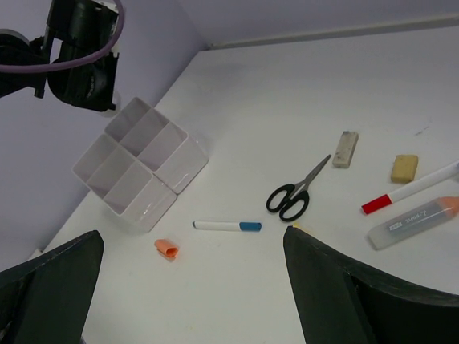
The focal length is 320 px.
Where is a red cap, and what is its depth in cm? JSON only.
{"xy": [383, 200], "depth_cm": 35.5}
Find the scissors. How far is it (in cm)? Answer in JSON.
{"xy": [297, 192], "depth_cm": 43.7}
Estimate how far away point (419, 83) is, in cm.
42.0
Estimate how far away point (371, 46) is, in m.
0.51
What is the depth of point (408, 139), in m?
0.39
